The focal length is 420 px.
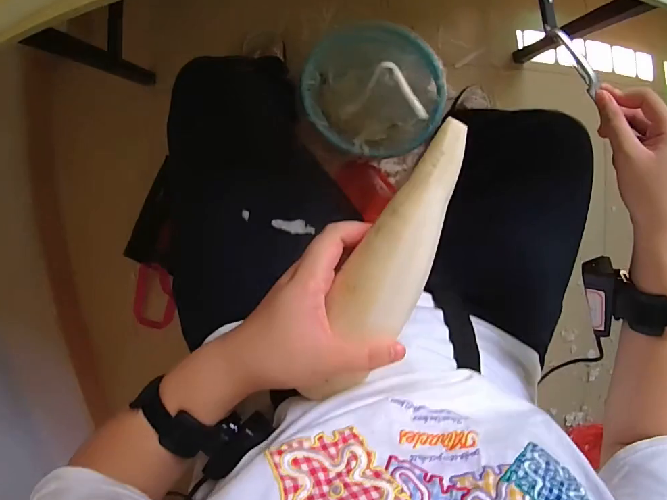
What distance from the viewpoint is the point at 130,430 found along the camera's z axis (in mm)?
261

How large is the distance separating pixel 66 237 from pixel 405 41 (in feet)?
3.177

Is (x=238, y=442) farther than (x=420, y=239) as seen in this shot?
Yes

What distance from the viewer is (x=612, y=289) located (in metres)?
0.299

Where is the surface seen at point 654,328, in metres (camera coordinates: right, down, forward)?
(0.268, 0.058, 0.263)

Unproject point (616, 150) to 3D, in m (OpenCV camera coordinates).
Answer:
(0.219, -0.081, 0.259)

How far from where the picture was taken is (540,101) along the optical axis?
953 millimetres

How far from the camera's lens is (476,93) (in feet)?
3.043

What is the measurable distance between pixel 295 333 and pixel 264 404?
0.111 meters

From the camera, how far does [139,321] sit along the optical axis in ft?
3.367

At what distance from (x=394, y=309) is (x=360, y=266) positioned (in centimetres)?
3.5

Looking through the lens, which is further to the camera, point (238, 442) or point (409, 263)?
point (238, 442)

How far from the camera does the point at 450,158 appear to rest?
0.823ft

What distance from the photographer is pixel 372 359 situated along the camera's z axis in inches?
10.01

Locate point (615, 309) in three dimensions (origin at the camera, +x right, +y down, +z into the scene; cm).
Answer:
(25.1, 4.7, 30.2)

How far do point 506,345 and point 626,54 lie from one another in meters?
1.124

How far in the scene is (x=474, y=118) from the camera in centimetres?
56.3

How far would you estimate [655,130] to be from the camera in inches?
9.70

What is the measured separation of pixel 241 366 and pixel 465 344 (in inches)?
7.75

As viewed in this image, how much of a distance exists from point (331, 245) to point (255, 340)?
80 millimetres
